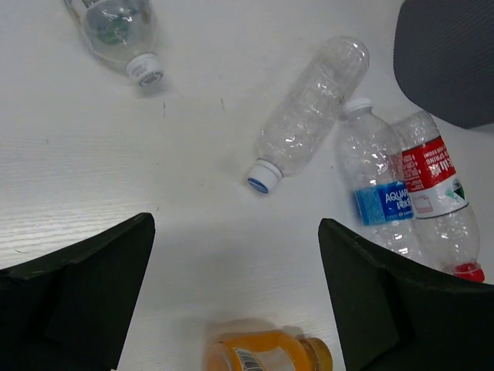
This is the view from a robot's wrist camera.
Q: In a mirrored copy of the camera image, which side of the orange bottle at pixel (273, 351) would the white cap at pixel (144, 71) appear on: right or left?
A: Right.
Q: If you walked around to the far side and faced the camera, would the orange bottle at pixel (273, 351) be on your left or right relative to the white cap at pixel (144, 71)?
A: Left.
